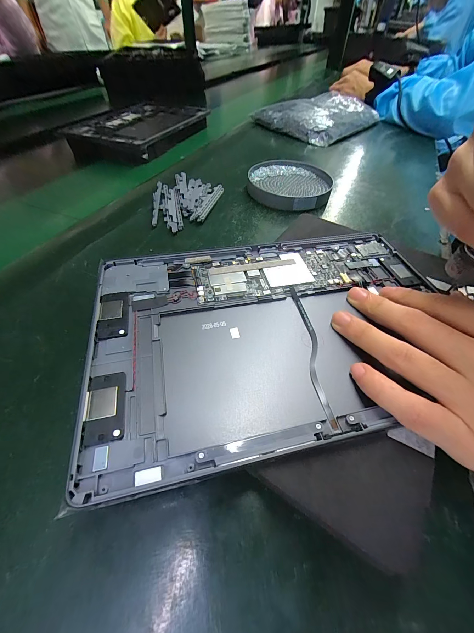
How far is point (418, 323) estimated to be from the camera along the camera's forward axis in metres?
0.159

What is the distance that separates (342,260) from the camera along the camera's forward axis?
0.236 metres

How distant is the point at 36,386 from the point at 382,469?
21.0cm

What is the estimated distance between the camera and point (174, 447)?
0.426 feet

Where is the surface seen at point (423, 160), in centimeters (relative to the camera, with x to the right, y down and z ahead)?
(42.8, -35.8, 60.0)

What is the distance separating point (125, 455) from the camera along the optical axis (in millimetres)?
125

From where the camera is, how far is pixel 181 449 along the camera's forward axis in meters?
0.129

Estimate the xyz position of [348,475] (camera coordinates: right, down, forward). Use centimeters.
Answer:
(5.4, 7.7, 12.7)

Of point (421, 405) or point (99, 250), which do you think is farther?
point (99, 250)

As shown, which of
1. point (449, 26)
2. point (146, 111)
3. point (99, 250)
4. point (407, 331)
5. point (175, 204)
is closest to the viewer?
point (407, 331)

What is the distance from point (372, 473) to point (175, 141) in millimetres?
547

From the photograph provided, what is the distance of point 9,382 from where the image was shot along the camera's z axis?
0.172 m

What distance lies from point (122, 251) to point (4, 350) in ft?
0.424

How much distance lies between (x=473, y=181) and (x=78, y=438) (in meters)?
0.239

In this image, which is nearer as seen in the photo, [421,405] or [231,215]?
[421,405]

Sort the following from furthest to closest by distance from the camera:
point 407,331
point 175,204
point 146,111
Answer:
point 146,111, point 175,204, point 407,331

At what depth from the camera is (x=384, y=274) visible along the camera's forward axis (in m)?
0.224

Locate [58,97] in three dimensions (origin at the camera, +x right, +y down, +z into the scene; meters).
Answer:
(-0.443, -0.543, 0.648)

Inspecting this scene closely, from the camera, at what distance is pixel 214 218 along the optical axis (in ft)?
1.035

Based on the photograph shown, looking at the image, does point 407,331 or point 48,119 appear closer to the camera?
point 407,331

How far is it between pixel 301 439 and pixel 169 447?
66mm

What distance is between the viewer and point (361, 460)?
5.16 inches

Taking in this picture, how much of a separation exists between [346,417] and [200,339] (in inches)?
3.87
